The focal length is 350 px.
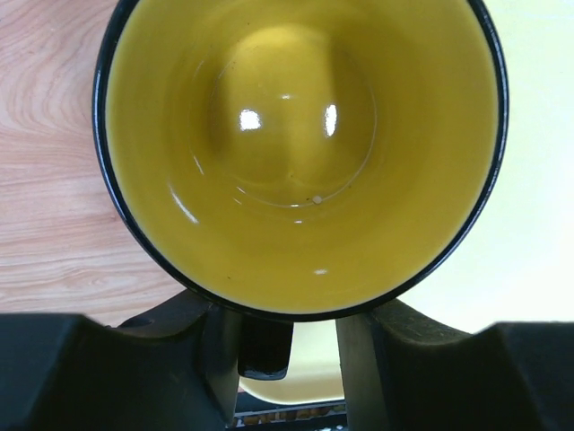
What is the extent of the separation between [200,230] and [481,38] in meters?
0.08

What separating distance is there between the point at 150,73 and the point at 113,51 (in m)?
0.02

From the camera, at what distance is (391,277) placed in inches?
3.39

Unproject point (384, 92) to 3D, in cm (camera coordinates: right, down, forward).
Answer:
(3.4, -4.6, 12.7)

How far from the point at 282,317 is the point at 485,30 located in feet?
0.25

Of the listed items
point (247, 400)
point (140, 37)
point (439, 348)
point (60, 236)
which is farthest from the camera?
point (247, 400)

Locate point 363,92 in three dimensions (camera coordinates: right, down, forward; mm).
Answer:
(28, -50, 139)

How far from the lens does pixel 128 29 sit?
0.07 metres

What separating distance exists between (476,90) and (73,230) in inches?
6.96

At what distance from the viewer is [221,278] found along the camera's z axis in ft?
0.29

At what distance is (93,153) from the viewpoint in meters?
0.16

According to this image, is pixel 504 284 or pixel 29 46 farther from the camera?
pixel 504 284

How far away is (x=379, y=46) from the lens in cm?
11.3

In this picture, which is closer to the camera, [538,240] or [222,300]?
[222,300]

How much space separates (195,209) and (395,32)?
7.8 centimetres

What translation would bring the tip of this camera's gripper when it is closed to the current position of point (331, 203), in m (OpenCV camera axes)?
(0.016, -0.025, -0.008)

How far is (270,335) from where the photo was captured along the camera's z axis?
0.366ft

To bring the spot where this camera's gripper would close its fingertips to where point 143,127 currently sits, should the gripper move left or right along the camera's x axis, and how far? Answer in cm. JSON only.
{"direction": "left", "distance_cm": 3.7}

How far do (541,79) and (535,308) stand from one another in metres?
0.12

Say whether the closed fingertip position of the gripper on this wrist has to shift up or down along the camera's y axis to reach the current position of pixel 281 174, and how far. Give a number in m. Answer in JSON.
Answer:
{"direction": "up", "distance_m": 0.037}

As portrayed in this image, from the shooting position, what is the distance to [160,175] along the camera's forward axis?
93mm

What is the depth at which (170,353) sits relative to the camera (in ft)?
0.18

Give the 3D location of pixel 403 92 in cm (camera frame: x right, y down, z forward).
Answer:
(3.6, -4.1, 11.4)

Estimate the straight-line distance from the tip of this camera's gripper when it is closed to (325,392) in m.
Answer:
0.09

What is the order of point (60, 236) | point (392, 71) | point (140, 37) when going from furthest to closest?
point (60, 236), point (392, 71), point (140, 37)

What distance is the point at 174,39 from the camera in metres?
0.09
